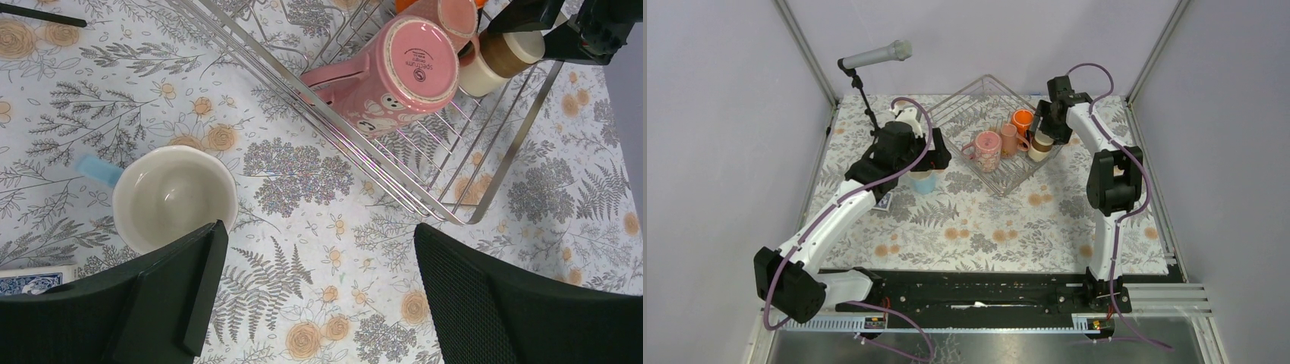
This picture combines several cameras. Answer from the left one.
Of pixel (504, 248) and the light blue mug located at (174, 197), which has the smaller depth? Answer in a sentence. The light blue mug located at (174, 197) is closer to the camera.
Tell me the distance from the camera to pixel (431, 277). Tell me briefly. Pixel (431, 277) sits about 125 mm away.
how far the light blue mug located at (174, 197) from pixel (537, 226)
Tell me briefly. ~509 mm
Please verify whether the lens is less than 1000 mm from pixel (560, 22). Yep.
Out of pixel (27, 57) and pixel (408, 295), which is closer in? Tell me briefly. Pixel (27, 57).
From the camera, how far is pixel (282, 239)? Tell me briefly. About 362 mm.
i need the depth for pixel (537, 226)
Tell me briefly. Maybe 496 mm.
